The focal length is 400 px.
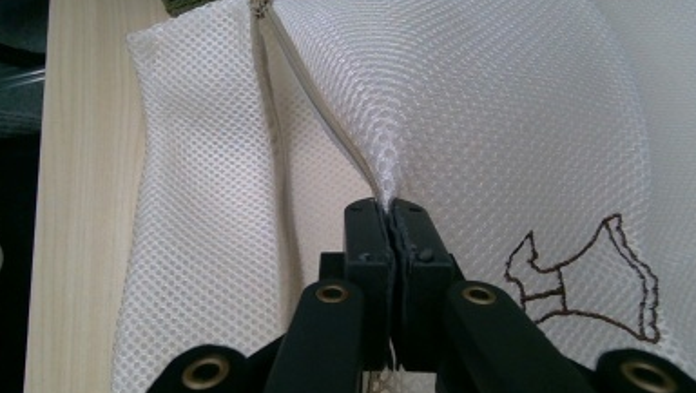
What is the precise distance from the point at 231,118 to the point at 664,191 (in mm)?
224

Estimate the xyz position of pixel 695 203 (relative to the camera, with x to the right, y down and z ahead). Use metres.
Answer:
(0.179, 0.004, 0.205)

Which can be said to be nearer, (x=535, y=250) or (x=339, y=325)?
(x=339, y=325)

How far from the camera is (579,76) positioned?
163 millimetres

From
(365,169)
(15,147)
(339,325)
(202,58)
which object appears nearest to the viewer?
(339,325)

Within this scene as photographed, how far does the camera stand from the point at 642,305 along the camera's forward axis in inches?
5.23

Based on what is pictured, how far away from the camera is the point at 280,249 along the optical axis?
0.155m

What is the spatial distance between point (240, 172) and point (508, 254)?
0.366 feet

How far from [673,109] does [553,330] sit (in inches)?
7.24

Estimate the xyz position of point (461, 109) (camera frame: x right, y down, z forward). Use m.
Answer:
(0.038, -0.029, 0.133)

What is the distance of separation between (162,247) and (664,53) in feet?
1.004

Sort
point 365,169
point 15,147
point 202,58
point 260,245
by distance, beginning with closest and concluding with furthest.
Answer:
1. point 365,169
2. point 260,245
3. point 202,58
4. point 15,147

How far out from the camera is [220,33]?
183 millimetres

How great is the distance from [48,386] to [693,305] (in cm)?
30.9

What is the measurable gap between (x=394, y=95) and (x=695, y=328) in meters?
0.179

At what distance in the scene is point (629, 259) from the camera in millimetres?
140

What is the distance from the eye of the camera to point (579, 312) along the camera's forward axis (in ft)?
0.426

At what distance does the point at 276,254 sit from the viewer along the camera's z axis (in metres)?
0.151

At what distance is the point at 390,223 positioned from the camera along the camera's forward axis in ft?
0.322

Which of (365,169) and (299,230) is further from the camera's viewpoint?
(299,230)

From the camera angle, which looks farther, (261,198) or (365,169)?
(261,198)

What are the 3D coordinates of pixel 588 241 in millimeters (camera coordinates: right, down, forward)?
(85, 16, 140)

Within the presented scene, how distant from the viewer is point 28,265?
29.9 centimetres
